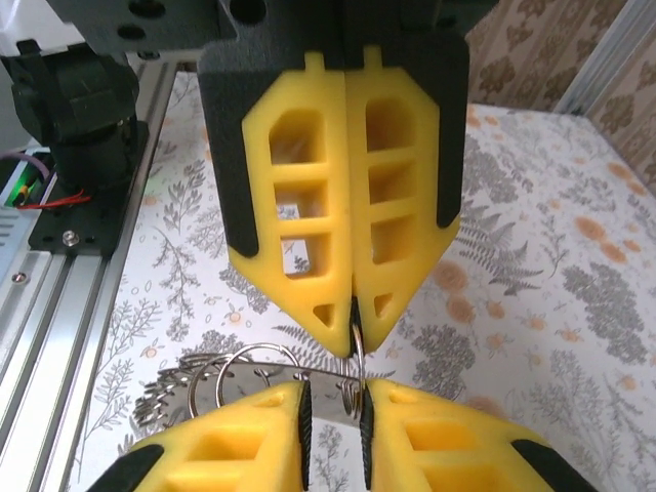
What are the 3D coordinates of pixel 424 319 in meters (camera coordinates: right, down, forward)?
(0.090, 0.071, 0.385)

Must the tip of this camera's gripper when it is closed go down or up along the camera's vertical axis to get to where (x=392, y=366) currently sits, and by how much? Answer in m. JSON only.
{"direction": "down", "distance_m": 0.069}

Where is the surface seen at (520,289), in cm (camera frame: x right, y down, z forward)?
(20.4, 4.7, 43.0)

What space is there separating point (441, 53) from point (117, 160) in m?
0.391

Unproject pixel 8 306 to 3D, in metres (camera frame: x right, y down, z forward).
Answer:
(-0.262, 0.050, 0.322)

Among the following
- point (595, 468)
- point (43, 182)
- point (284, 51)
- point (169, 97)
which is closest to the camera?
point (284, 51)

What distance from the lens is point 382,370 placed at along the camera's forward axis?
0.344 m

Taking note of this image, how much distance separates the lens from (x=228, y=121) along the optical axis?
0.072 meters

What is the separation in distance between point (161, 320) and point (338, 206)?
303 mm

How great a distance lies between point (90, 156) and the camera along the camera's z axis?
1.198 feet

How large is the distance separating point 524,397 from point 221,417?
353 mm

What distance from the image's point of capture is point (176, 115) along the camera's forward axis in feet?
1.689

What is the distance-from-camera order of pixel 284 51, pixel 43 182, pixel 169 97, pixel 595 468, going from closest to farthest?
pixel 284 51
pixel 595 468
pixel 43 182
pixel 169 97

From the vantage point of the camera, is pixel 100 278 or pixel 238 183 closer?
pixel 238 183

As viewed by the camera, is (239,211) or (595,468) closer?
(239,211)

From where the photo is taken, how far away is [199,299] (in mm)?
356

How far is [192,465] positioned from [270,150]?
0.056 metres

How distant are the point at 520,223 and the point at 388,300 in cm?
46.4

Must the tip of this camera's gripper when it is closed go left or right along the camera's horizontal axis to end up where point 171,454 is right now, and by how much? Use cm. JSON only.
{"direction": "left", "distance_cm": 2.6}

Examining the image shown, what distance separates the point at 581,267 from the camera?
46.9cm

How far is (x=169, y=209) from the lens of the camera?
41.5cm

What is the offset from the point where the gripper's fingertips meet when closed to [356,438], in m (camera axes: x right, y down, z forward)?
(0.018, 0.112, 0.212)

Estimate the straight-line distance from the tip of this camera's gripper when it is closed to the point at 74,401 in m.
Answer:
0.282

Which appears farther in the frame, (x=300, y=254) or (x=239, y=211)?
(x=300, y=254)

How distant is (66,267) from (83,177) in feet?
0.289

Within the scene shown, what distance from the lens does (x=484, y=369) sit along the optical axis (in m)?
0.361

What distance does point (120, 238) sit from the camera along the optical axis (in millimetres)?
383
